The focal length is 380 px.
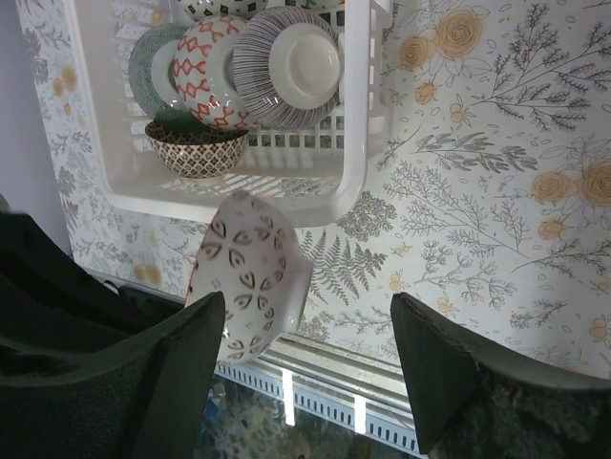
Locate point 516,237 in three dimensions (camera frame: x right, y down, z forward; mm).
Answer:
(201, 3, 359)

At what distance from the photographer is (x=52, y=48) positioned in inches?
24.61

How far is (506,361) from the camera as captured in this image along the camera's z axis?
0.073m

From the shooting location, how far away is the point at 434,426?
0.096 meters

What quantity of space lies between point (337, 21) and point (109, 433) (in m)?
0.398

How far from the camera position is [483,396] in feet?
0.229

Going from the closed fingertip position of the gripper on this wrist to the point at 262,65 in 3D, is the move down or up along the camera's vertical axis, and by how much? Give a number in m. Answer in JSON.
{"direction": "up", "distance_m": 0.162}

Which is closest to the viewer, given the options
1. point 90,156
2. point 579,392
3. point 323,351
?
point 579,392

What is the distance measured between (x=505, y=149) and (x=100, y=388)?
37.0 centimetres

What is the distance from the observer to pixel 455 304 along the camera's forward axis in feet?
1.340

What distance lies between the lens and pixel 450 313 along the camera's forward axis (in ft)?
1.361

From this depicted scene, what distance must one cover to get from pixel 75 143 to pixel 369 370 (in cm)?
63.5

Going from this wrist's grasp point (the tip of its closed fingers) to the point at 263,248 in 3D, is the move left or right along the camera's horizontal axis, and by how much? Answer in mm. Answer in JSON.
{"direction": "left", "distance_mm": 26}

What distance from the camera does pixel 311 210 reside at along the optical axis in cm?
28.7

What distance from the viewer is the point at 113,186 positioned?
1.356ft

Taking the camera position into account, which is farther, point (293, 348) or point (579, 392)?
point (293, 348)

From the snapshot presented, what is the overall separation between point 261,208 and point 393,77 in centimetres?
23.2

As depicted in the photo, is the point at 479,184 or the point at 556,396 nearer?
the point at 556,396

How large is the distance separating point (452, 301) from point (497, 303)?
0.147 ft

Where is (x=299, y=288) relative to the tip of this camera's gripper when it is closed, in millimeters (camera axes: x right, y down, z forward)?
(-5, 15, 81)

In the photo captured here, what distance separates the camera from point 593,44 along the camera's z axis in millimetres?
292

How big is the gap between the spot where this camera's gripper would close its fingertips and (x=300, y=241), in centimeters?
33.8

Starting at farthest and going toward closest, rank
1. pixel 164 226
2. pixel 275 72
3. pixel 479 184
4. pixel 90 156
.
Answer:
pixel 90 156, pixel 164 226, pixel 479 184, pixel 275 72

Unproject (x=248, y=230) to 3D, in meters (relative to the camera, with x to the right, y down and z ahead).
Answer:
(-0.035, -0.002, 0.216)

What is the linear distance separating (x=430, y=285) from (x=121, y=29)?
0.458m

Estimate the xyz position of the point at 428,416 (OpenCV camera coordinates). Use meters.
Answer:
(0.033, 0.050, 0.103)
